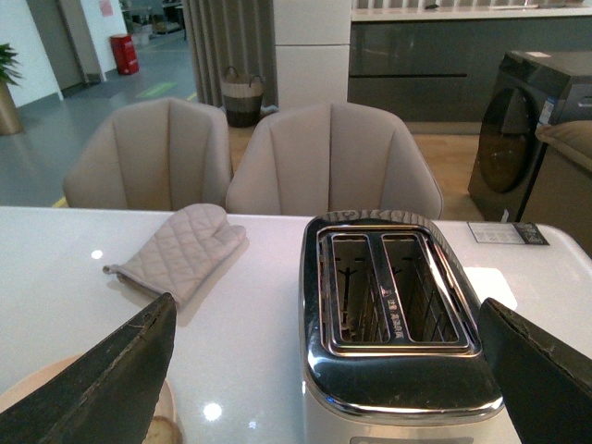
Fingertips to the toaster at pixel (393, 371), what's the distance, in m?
0.188m.

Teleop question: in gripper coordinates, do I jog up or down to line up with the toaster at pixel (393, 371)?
Down.

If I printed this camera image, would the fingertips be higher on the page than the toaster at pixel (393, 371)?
Yes.

